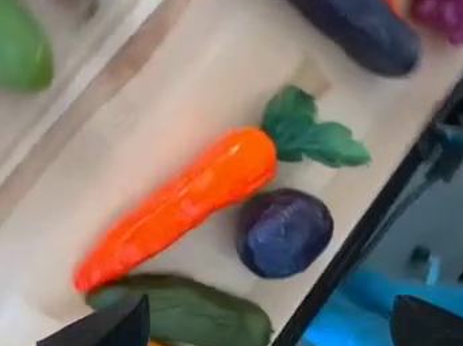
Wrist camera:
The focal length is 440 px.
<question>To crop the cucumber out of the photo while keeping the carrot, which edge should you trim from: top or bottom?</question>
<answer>Bottom.</answer>
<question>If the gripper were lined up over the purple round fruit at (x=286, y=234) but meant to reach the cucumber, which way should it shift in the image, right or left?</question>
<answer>Left.</answer>
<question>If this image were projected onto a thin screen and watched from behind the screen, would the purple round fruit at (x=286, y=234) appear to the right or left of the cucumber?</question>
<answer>Left.</answer>
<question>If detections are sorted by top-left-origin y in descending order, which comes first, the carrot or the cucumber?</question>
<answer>The cucumber.</answer>
